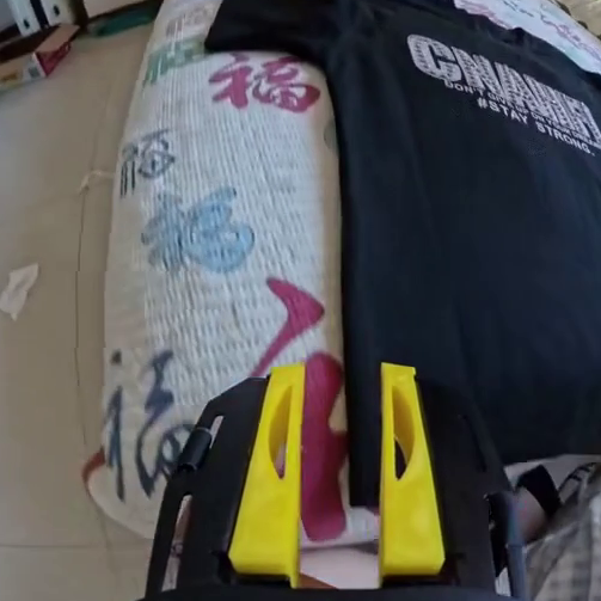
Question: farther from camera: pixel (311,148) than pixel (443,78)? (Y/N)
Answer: N

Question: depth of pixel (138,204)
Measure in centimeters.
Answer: approx. 24.8 cm

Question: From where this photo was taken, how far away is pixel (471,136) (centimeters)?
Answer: approx. 29.0 cm

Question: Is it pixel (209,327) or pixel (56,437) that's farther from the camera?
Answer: pixel (56,437)

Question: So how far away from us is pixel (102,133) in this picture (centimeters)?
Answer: approx. 84.7 cm

